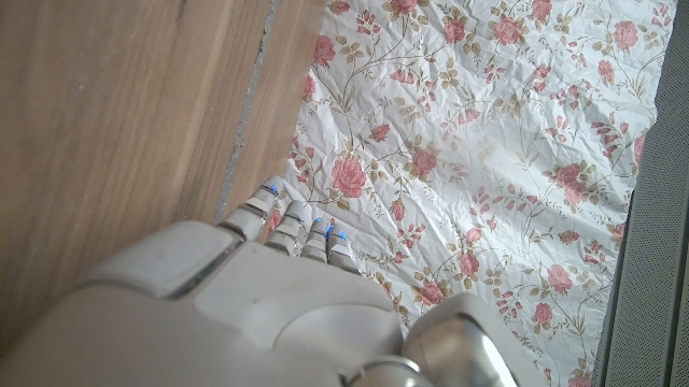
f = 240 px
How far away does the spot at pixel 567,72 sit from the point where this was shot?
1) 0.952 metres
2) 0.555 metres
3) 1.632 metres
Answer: 2)
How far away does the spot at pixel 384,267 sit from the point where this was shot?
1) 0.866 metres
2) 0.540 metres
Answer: 2)
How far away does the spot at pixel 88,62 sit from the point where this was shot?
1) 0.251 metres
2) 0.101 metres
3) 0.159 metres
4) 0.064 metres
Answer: 2)
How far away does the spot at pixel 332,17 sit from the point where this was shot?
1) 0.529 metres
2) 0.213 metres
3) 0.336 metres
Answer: 1)
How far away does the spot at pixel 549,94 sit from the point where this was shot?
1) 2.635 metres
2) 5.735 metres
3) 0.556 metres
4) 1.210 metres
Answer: 3)
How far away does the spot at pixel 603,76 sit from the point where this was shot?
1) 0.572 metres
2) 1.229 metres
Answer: 1)
